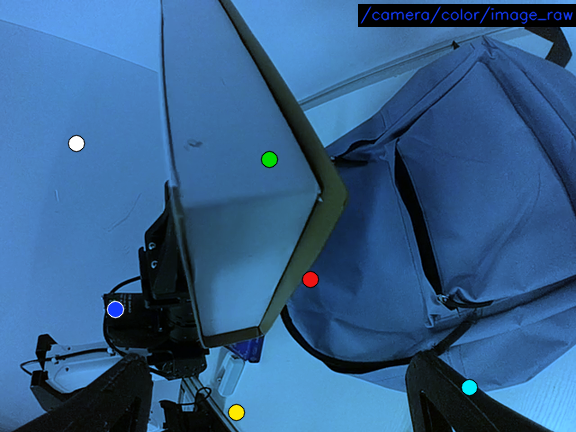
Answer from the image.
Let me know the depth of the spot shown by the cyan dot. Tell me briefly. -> The spot shown by the cyan dot sits about 0.065 m away.
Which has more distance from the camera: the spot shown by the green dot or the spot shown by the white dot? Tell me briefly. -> That would be the spot shown by the white dot.
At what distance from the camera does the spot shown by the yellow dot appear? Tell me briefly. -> Maybe 0.564 m.
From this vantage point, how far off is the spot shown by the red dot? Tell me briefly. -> I'd estimate 0.381 m.
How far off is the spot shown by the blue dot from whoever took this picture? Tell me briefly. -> Its depth is about 0.289 m.
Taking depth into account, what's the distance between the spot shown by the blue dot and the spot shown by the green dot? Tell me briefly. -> Estimated: 0.288 m.
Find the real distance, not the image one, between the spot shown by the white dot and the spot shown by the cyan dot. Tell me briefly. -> Roughly 0.783 m.
